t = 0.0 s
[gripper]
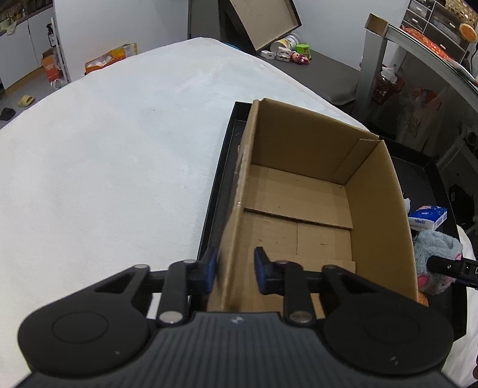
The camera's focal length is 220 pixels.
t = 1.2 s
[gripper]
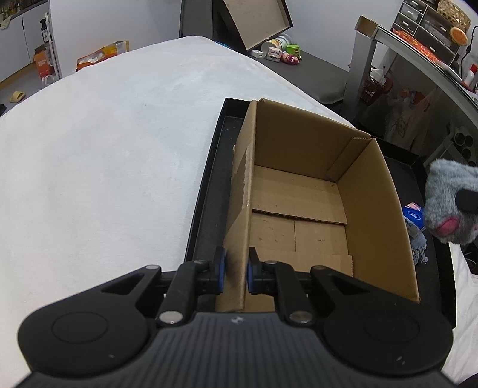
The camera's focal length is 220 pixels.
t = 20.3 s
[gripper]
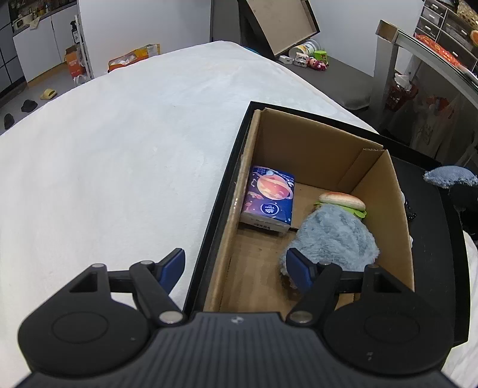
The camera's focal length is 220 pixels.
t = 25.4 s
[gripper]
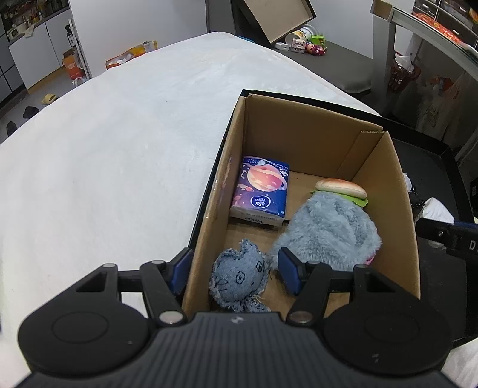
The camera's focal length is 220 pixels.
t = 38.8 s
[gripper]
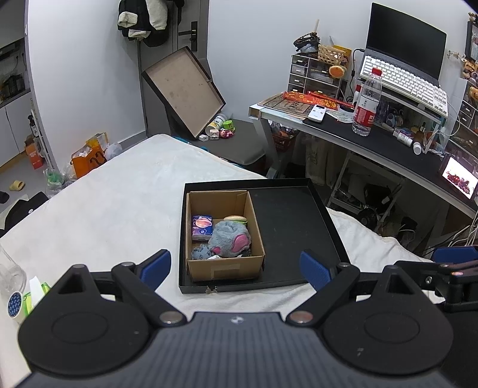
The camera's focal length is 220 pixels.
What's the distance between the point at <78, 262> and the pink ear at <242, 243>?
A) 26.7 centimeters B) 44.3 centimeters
B) 44.3 centimeters
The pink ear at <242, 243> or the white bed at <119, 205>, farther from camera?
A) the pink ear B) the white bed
B) the white bed
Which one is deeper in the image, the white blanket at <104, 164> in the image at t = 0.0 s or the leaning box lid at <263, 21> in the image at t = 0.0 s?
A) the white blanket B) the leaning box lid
B) the leaning box lid
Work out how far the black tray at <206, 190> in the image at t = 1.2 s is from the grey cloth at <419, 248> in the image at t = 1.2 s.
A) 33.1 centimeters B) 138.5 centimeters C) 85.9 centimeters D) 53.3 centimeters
A) 33.1 centimeters
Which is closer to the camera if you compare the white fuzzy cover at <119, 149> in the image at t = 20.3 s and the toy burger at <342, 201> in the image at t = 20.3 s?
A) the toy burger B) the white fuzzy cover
A) the toy burger
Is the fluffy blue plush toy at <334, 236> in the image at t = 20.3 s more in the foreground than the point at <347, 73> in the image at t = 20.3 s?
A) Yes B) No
A) Yes
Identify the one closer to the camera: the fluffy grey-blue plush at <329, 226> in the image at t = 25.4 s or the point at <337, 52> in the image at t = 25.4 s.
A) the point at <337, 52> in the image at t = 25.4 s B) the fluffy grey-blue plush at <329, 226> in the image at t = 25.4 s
B) the fluffy grey-blue plush at <329, 226> in the image at t = 25.4 s
